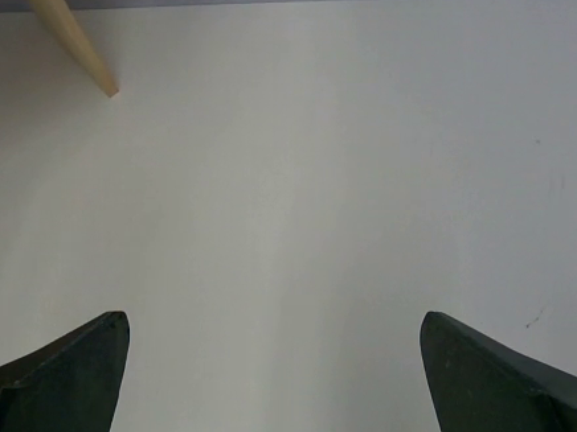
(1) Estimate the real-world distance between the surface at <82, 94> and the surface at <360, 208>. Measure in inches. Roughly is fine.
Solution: 15 inches.
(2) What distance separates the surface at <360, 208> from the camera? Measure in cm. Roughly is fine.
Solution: 52 centimeters.
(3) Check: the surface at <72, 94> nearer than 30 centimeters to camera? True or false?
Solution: False.
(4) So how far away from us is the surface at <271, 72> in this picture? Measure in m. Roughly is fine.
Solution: 0.63 meters.
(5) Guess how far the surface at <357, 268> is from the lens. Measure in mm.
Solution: 492 millimeters.
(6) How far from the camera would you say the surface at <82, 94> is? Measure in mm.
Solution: 658 millimeters.
